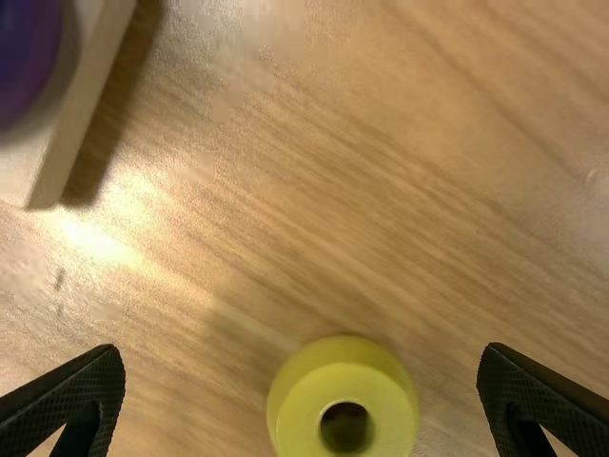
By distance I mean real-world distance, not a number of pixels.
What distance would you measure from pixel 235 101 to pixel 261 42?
0.021 meters

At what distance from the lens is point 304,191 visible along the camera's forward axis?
0.126 m

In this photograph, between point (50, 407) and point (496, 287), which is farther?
point (496, 287)

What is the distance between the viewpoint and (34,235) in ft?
0.416

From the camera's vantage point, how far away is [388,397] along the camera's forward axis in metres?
0.109

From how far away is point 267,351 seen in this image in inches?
5.14

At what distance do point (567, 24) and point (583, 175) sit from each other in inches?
2.01

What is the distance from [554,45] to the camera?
12.3 cm

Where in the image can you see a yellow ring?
(343, 396)

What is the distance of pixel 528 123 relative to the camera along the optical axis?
125 mm

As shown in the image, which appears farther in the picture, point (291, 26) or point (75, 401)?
point (291, 26)

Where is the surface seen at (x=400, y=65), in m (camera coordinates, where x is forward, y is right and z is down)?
(0.123, 0.034, -0.055)

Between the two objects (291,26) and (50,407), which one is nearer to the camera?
(50,407)

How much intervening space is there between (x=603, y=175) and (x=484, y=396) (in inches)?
3.59

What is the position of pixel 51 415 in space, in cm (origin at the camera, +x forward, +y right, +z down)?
(7.0, -4.7, 3.6)

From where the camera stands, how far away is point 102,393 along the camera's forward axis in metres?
0.086

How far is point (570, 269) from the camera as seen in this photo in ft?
0.423

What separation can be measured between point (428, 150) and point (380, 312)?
2.30 inches
